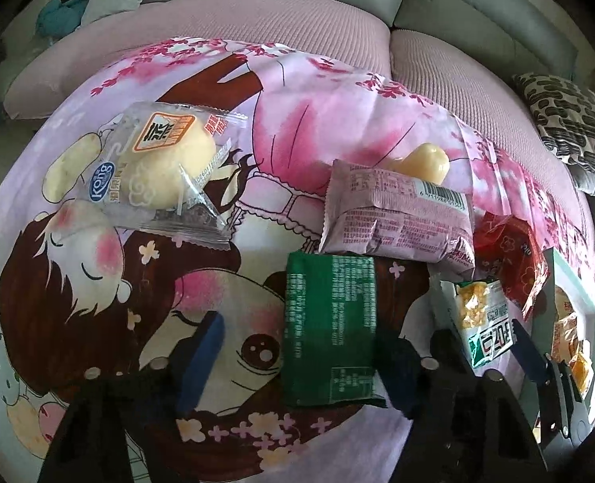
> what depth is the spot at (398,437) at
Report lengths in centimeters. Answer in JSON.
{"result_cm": 9.9}
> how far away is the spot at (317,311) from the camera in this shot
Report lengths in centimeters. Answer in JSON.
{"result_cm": 10.6}
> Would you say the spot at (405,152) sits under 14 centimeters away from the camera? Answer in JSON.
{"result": false}
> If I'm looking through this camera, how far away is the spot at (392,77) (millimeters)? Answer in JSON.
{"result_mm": 315}
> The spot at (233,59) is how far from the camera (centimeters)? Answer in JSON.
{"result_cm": 19.4}
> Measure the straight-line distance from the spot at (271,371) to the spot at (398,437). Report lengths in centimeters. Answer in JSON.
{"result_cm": 8.9}
